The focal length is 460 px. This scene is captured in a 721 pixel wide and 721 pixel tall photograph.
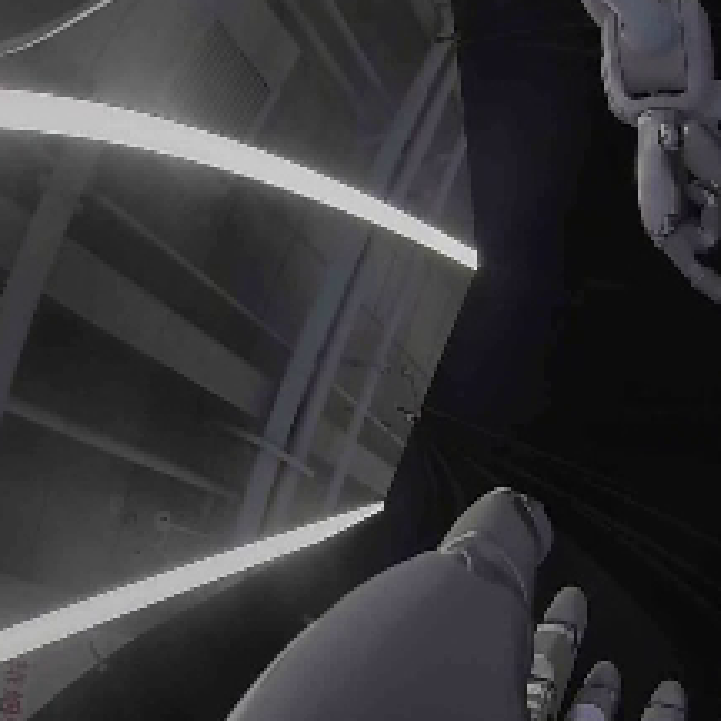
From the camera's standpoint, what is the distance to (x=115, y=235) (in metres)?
1.98

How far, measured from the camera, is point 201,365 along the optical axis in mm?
2205

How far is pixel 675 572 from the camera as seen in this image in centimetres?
80.5

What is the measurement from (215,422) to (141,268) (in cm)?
70.7

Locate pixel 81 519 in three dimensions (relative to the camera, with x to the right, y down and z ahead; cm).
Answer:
(-143.3, 54.2, 206.8)

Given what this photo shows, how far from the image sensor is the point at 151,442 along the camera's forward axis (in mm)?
2117

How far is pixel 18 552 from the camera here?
187.4 cm

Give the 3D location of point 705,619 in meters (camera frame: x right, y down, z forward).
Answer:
(0.716, 0.388, 0.700)

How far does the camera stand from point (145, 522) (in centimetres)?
217.9

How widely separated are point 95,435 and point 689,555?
7.414ft

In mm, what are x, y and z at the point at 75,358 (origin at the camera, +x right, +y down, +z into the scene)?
(-1237, -78, 1847)

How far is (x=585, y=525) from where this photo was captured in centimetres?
99.7

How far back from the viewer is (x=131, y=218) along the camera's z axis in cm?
201.3

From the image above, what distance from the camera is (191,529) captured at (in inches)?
91.15
